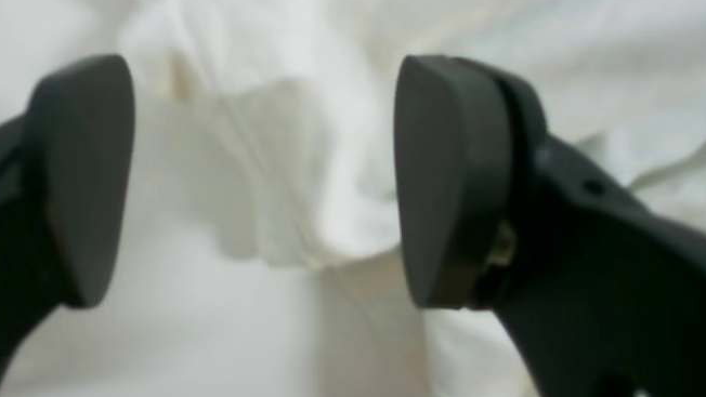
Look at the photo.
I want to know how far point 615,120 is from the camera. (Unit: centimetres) I'd estimate 15.6 centimetres.
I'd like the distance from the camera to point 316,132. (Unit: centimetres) It's about 15.1 centimetres away.
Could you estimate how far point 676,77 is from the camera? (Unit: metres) Roughly 0.150 metres from the viewpoint.
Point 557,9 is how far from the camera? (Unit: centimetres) Roughly 14.5 centimetres from the viewpoint.
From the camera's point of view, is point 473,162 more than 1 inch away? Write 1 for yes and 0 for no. 1
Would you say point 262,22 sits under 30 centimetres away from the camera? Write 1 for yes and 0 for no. 1
